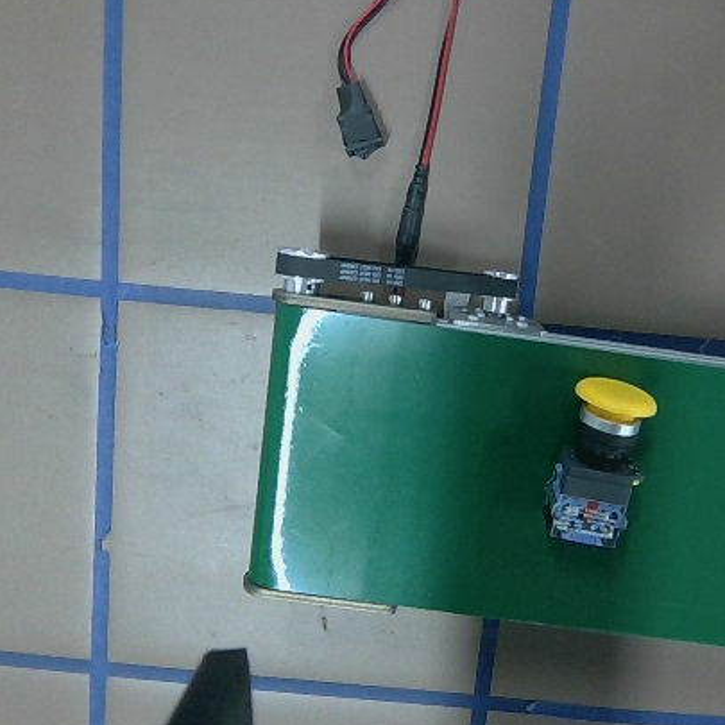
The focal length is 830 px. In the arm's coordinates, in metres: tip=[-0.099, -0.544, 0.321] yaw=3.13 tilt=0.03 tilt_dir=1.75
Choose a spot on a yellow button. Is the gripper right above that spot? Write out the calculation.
Yellow button: at (616, 401)
Spot straight below the gripper: (458, 407)
Error right in the picture ≈ 0.074 m
Error up in the picture ≈ 0.005 m
Picture right, in the arm's axes = (cos(yaw), sin(yaw)) = (cos(3.13), sin(3.13)) = (-1.000, 0.012)
Picture up, in the arm's axes = (-sin(yaw), cos(yaw)) = (-0.012, -1.000)
Move = error right × picture right + error up × picture up = 0.074 × (-1.000, 0.012) + 0.005 × (-0.012, -1.000) = (-0.074, -0.004) m
Goal = tip + move = (-0.099, -0.544) + (-0.074, -0.004) = (-0.173, -0.548) m
Distance to move = √((-0.074)² + (-0.004)²) = 0.074 m
Lined up (within 0.02 m)? 0.074 ≥ 0.02, so no
